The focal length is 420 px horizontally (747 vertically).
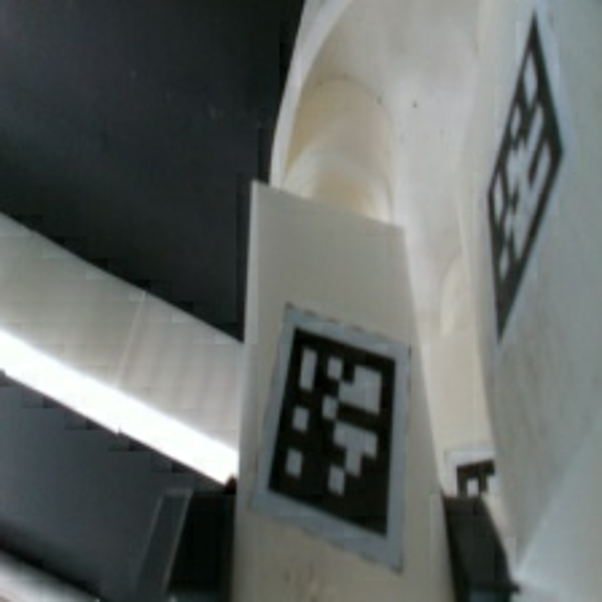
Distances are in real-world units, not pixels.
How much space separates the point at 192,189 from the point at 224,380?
0.051m

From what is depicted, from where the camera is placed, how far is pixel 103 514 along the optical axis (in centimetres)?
31.4

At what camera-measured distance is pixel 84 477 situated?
293 millimetres

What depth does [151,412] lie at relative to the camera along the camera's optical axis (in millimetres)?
176

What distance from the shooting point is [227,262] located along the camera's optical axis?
0.580ft

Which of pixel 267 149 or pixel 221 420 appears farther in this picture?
pixel 221 420

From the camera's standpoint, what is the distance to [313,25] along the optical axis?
9.7 centimetres

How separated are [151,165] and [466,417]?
12.1 centimetres

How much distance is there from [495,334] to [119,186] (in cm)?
14.9

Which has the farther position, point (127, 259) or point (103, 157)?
point (127, 259)

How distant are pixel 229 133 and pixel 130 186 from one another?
4.8cm

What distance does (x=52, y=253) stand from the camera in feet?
0.616

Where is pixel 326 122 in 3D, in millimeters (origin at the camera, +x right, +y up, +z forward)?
(6, 28, 121)

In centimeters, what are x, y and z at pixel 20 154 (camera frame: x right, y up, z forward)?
(-11.5, 3.2, 17.2)

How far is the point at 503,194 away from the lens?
0.222ft

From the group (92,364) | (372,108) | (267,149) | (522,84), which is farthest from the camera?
(92,364)

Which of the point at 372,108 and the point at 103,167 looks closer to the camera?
the point at 372,108

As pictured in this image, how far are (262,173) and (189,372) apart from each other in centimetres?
6.3

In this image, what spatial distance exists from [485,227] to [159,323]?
15.0cm

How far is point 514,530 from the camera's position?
0.053 metres

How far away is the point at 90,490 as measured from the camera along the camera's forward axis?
0.301 m

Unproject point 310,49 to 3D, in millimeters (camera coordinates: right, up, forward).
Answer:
(1, 32, 98)

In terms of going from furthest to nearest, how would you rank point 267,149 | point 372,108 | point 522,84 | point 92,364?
point 92,364
point 267,149
point 372,108
point 522,84
